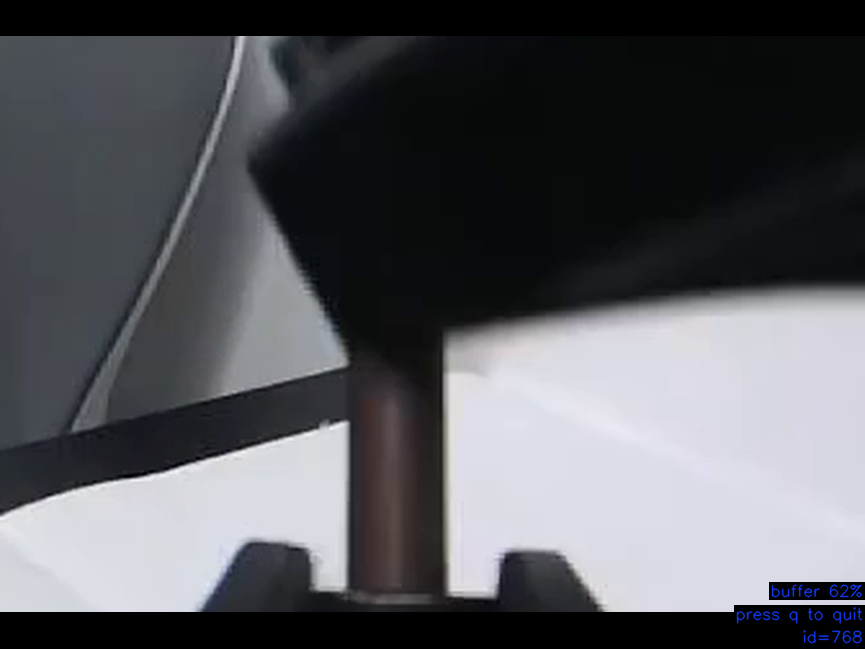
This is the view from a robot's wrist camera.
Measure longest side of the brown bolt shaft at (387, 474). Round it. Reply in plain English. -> It comes to about 0.02 m.
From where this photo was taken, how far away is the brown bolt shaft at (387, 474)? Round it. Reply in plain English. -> Approximately 0.11 m.
